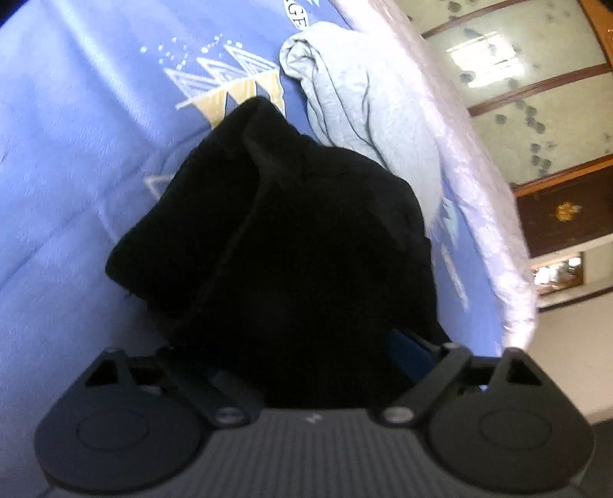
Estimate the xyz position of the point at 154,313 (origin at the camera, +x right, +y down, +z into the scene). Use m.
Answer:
(-0.070, 0.022, 0.109)

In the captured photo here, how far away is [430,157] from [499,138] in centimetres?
191.4

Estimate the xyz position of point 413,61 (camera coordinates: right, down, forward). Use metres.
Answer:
(0.248, -0.498, 0.543)

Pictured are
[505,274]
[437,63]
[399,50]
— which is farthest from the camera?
[437,63]

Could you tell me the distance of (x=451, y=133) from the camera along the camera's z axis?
0.59 meters

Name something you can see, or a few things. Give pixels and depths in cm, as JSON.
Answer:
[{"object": "grey garment", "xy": [356, 95], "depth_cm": 22.8}]

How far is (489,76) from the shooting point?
1.31 metres

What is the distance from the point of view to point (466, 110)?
1082 mm

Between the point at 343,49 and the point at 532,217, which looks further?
the point at 532,217

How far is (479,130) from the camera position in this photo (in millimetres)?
1601

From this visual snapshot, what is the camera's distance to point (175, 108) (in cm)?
13.9

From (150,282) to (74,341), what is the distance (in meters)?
0.04

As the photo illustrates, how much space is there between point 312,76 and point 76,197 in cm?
21.0

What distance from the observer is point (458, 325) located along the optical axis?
424mm

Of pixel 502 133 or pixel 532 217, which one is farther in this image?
pixel 532 217

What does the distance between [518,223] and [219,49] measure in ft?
4.61

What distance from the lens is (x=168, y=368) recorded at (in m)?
0.08

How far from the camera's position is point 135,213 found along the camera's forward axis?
11.3 cm
